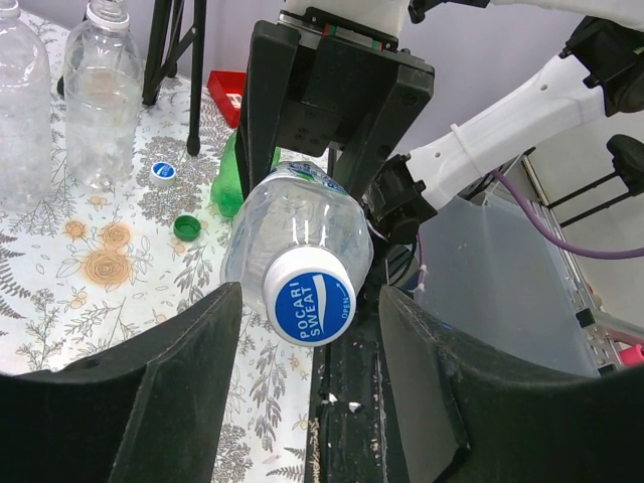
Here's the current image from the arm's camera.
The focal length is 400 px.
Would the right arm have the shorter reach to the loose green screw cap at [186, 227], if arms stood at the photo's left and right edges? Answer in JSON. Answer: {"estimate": "no"}
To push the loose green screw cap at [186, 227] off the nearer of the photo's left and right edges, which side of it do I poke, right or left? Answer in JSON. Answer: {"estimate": "right"}
